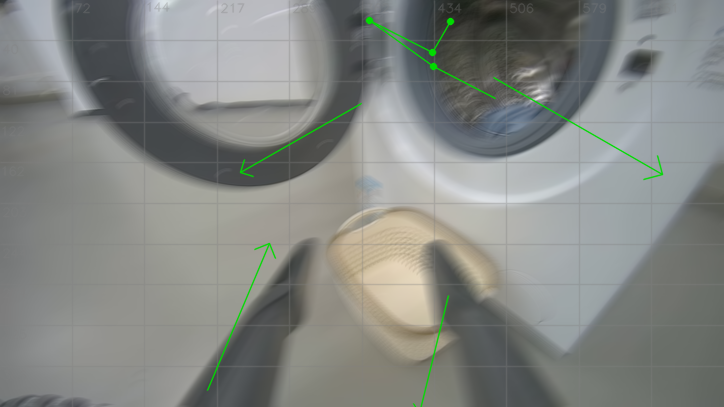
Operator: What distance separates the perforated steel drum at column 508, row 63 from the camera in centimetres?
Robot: ~62.8 cm.
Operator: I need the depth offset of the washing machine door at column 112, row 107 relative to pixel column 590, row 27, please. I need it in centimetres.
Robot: ~10.6 cm.
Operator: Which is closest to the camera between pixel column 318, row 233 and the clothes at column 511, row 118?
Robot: The clothes at column 511, row 118.
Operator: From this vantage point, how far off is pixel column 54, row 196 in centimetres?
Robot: ~96.9 cm.
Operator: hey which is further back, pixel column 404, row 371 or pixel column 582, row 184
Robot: Pixel column 404, row 371.
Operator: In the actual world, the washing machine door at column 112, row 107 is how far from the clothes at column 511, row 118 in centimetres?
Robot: ~61.4 cm.
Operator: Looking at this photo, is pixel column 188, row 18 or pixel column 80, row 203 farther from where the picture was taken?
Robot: Pixel column 80, row 203.
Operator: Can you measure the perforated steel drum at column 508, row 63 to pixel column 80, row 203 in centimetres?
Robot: ~138.6 cm.
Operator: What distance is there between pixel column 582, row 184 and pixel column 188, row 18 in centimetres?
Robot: ~52.2 cm.
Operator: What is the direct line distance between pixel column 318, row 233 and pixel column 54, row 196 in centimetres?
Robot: ~104.5 cm.
